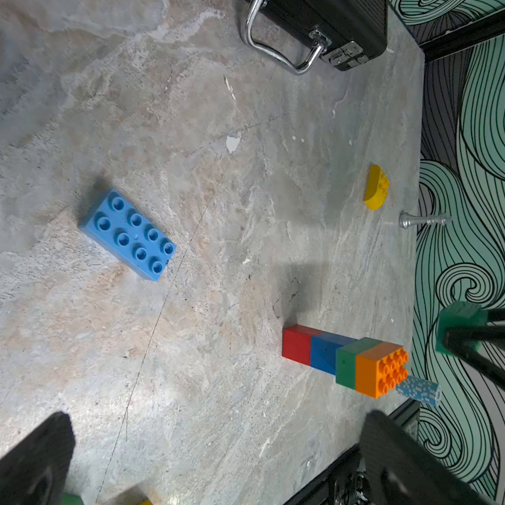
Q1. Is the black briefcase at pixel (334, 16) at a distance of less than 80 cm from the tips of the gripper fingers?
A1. yes

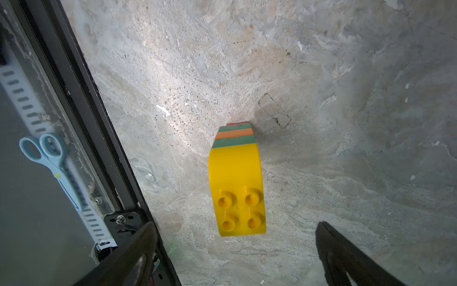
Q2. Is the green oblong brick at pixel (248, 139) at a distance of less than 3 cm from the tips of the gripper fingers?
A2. no

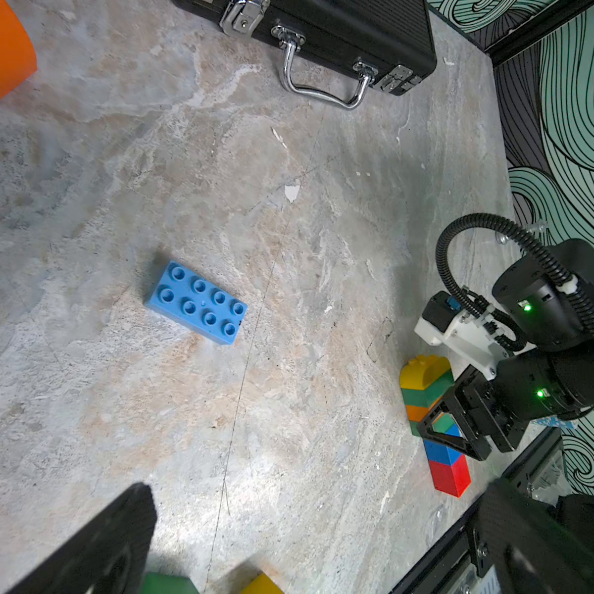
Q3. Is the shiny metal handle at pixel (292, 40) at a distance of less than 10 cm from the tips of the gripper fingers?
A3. no

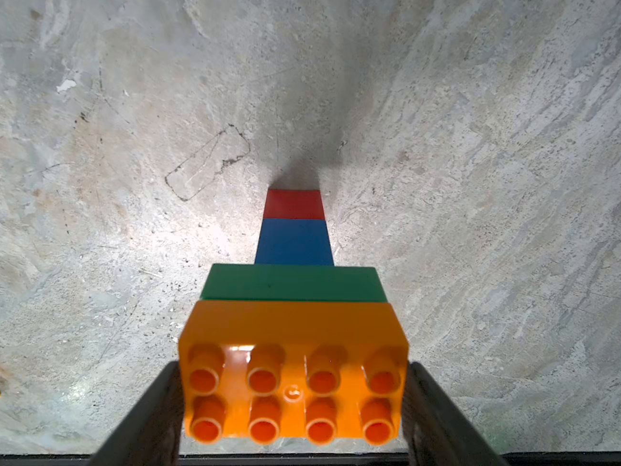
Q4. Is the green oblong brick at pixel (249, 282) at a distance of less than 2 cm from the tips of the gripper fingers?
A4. no

